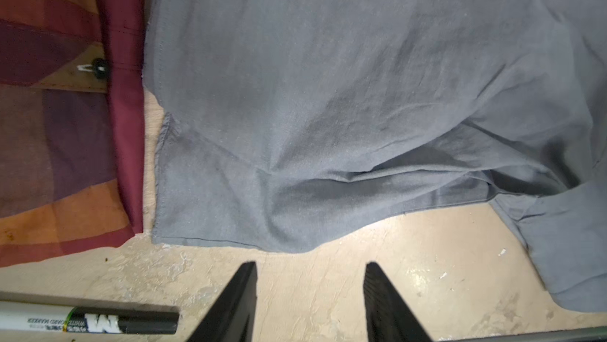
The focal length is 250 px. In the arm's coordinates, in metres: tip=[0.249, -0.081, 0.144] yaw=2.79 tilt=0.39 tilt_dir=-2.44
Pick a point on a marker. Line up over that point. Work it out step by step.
Marker: pixel (63, 316)
Where the gripper would land: (279, 186)
Error right in the image ~ -0.173 m
Error up in the image ~ -0.095 m
Image right, in the arm's axes = (cos(yaw), sin(yaw)) = (cos(2.79), sin(2.79)) = (-0.939, 0.344)
Image up, in the arm's axes = (-sin(yaw), cos(yaw)) = (-0.344, -0.939)
Move = error right * image right + error up * image up = -0.173 * (-0.939, 0.344) + (-0.095) * (-0.344, -0.939) = (0.195, 0.030) m
New position = tip + move = (0.249, -0.081) + (0.195, 0.030) = (0.444, -0.051) m
Length of the move = sqrt(0.195**2 + 0.030**2) = 0.197 m
Lined up already (within 0.02 m)? 0.197 >= 0.02, so no
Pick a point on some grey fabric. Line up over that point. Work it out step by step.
Grey fabric: pixel (380, 71)
Where the gripper would land: (279, 186)
Error right in the image ~ 0.085 m
Error up in the image ~ 0.087 m
Image right, in the arm's axes = (cos(yaw), sin(yaw)) = (cos(2.79), sin(2.79)) = (-0.939, 0.344)
Image up, in the arm's axes = (-sin(yaw), cos(yaw)) = (-0.344, -0.939)
Move = error right * image right + error up * image up = 0.085 * (-0.939, 0.344) + 0.087 * (-0.344, -0.939) = (-0.110, -0.052) m
New position = tip + move = (0.249, -0.081) + (-0.110, -0.052) = (0.139, -0.133) m
Length of the move = sqrt((-0.110)**2 + (-0.052)**2) = 0.122 m
Lined up already (within 0.02 m)? 0.122 >= 0.02, so no
